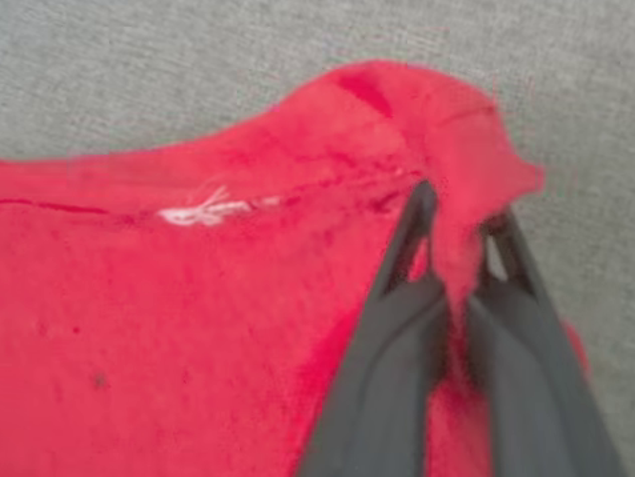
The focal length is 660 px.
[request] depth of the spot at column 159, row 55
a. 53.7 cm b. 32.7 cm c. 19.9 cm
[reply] c
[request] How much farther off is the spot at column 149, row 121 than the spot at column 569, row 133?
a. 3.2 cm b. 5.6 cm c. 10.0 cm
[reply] a
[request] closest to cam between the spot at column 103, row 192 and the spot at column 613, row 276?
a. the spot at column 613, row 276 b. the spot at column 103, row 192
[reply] a
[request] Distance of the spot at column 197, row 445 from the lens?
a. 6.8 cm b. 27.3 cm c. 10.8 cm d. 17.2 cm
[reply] d
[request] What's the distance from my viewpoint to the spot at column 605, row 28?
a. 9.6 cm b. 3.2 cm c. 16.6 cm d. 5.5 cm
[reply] c
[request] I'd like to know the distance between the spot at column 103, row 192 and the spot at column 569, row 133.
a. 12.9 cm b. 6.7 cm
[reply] a
